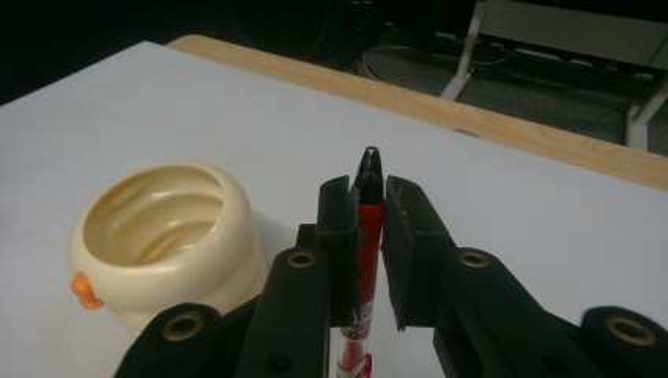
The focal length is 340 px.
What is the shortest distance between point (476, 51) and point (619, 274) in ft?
6.455

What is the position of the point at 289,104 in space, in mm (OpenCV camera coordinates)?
(-59, -112, 455)

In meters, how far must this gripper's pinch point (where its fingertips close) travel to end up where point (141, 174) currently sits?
0.181

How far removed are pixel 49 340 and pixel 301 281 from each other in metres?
0.280

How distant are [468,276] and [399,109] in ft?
1.447

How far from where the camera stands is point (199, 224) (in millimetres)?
268

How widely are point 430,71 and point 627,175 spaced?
5.156ft

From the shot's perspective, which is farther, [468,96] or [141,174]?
[468,96]

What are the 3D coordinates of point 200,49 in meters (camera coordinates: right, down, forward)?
(-0.238, -0.250, 0.612)

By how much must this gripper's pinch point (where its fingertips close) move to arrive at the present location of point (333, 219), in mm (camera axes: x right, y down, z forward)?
(-9, 1, -30)

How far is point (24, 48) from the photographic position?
720 mm

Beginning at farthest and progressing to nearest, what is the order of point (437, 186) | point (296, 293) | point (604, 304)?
point (437, 186) > point (604, 304) > point (296, 293)

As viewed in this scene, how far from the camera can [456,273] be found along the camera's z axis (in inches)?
2.63

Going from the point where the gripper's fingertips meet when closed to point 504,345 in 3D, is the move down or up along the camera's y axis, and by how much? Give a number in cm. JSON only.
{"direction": "down", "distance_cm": 1.7}

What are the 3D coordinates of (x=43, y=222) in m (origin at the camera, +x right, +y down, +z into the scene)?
(-0.271, 0.032, 0.317)

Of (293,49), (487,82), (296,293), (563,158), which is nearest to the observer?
(296,293)

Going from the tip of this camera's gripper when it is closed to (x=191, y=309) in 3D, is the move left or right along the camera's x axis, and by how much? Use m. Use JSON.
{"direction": "left", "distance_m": 0.034}

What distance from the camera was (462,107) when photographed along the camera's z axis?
19.04 inches

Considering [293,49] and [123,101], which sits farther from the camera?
[293,49]

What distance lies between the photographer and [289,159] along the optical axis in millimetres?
378

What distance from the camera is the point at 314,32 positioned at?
1.517 m

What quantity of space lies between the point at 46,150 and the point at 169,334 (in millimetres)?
458

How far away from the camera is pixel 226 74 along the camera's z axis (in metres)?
0.512

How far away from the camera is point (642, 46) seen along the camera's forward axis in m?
1.329

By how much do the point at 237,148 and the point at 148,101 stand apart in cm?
17.4

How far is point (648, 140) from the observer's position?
56.32 inches

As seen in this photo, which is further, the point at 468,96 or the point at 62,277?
the point at 468,96
